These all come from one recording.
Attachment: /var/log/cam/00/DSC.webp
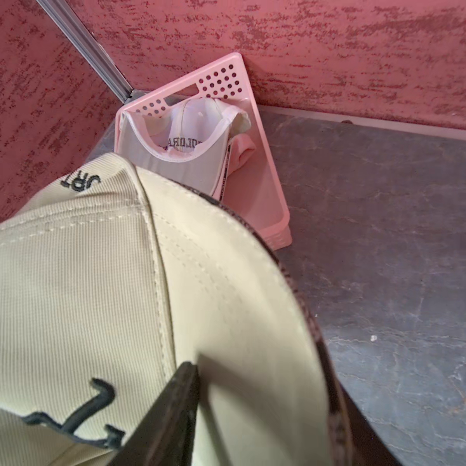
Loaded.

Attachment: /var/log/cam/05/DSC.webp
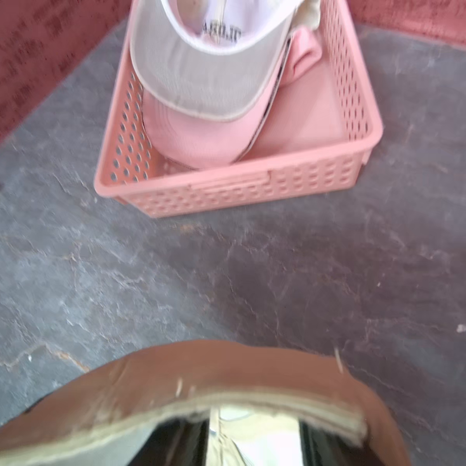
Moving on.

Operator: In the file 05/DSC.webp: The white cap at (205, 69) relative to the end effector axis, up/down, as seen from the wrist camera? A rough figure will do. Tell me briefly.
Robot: Should be 11 cm up.
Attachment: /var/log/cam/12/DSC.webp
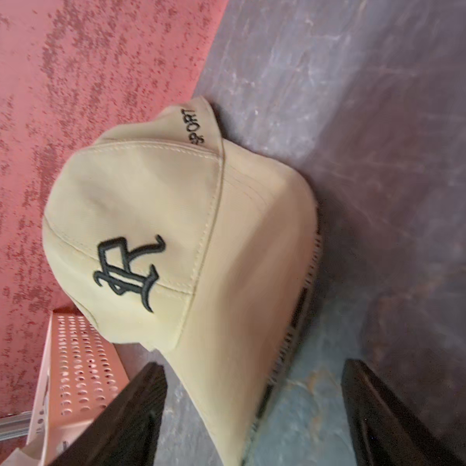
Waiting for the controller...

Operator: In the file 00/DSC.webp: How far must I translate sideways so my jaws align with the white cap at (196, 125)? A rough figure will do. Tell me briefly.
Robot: Close to 10 cm left.
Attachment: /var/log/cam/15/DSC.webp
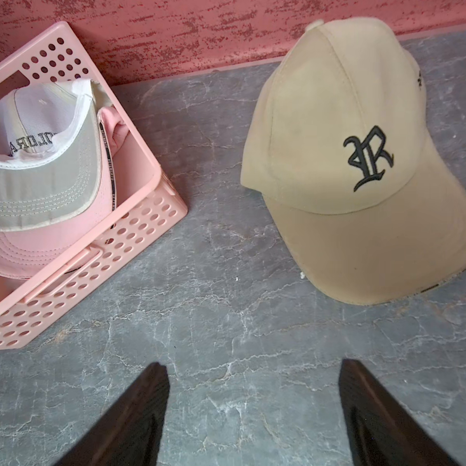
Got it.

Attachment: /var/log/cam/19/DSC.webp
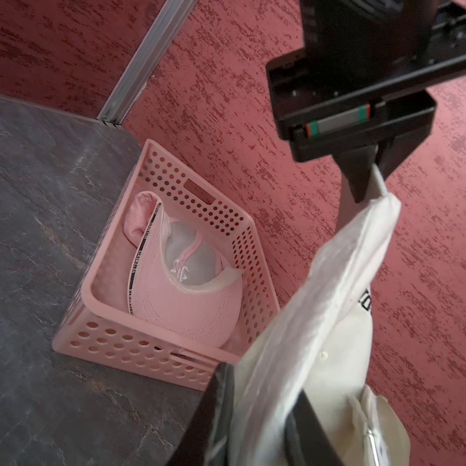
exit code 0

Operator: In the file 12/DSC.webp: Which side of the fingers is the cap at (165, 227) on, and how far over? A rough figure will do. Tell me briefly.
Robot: About 5 cm left.
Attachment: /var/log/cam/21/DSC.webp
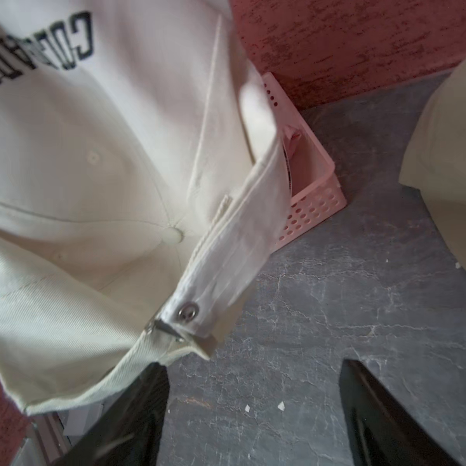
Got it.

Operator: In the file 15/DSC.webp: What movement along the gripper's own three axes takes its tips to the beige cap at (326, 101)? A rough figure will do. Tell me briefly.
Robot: Travel 6 cm right, 8 cm up and 17 cm forward.
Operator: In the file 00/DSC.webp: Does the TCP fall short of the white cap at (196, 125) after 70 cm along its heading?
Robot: No
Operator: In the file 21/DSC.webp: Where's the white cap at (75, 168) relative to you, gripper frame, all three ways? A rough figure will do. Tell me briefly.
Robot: Head 10 cm left, 5 cm up and 8 cm forward.
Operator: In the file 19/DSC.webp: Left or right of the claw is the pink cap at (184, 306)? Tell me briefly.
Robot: Left for the pink cap at (184, 306).
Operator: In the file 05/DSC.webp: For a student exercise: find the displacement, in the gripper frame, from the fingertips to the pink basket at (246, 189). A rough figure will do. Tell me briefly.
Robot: 1 cm left, 0 cm up and 19 cm forward from the fingertips.
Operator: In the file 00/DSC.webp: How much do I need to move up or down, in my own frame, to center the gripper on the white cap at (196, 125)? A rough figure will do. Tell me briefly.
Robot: 3 cm up in the tool frame.
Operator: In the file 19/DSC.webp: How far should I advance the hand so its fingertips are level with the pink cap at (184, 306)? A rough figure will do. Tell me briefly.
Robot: 19 cm from the fingertips.
